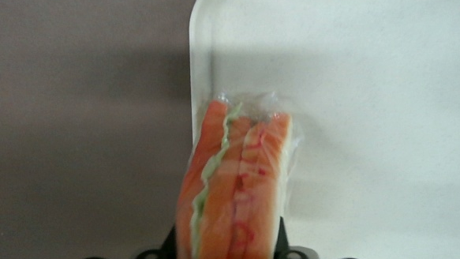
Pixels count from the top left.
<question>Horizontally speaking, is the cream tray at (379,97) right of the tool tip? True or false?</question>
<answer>True.</answer>
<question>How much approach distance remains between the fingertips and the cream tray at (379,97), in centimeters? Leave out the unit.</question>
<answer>2.6</answer>
